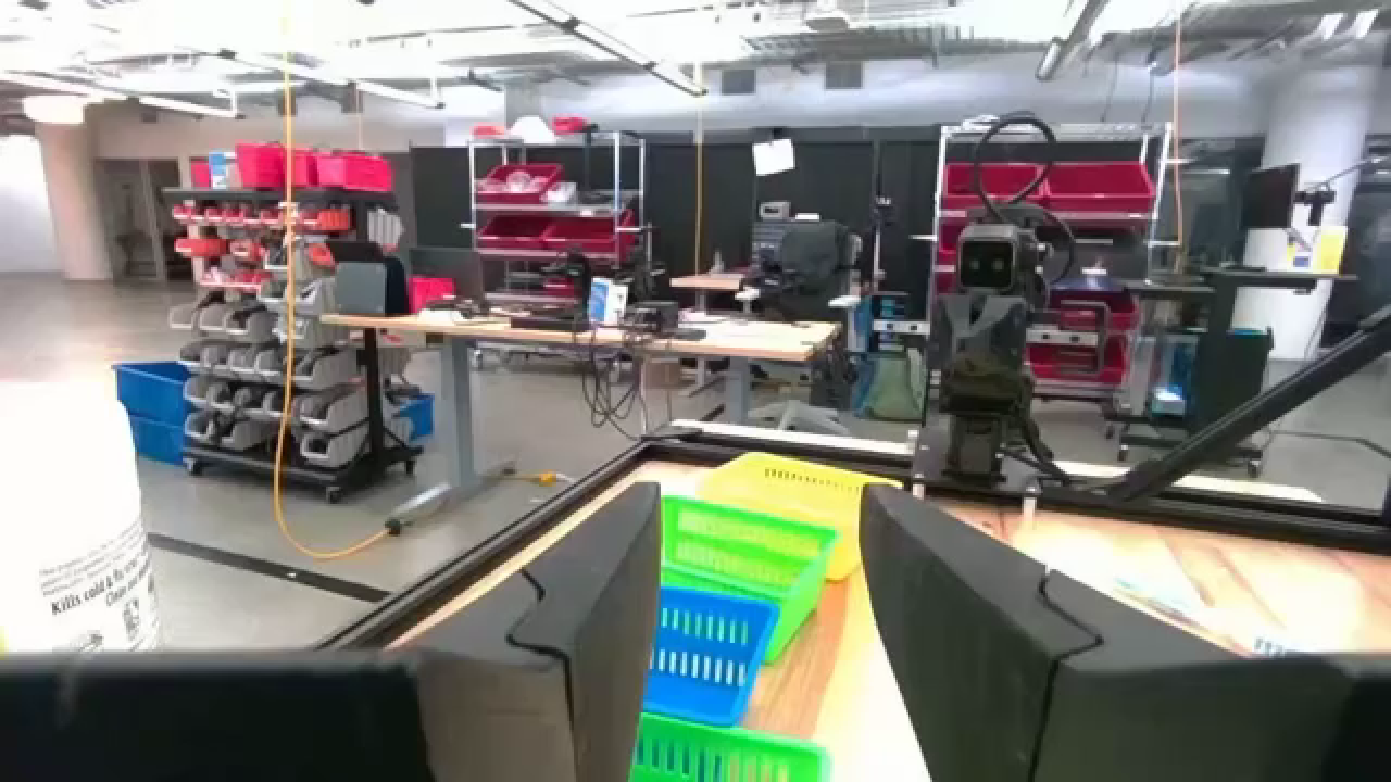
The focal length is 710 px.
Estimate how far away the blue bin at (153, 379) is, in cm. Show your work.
True size ≈ 25.7 cm
Edge pixels: (150, 364), (153, 420)
Apparent size = √((153 - 150)² + (420 - 364)²) = 56 px
Depth = focal length × true size / apparent size = 710 × 25.7 / 56 = 325.8 cm
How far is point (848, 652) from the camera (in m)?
0.46
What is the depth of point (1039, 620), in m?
0.06
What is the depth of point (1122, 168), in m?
3.74
